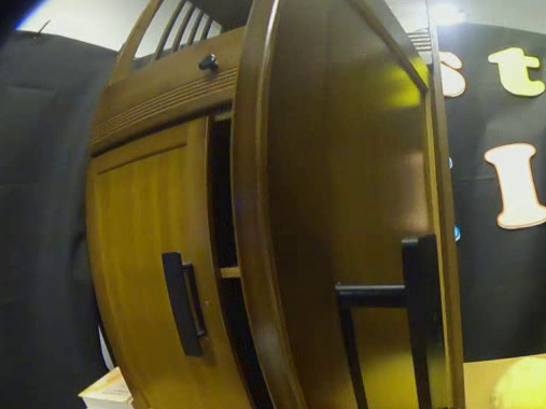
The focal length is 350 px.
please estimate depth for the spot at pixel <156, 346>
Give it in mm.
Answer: 471 millimetres
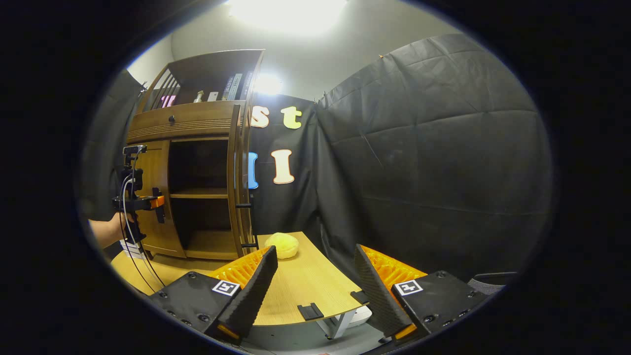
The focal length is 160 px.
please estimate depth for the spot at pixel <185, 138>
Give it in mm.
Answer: 379 millimetres
